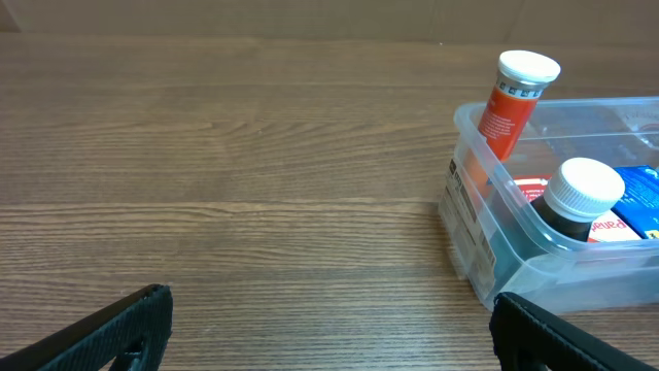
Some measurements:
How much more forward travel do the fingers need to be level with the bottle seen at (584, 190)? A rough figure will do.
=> ~8 cm
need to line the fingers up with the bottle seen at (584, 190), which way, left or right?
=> Right
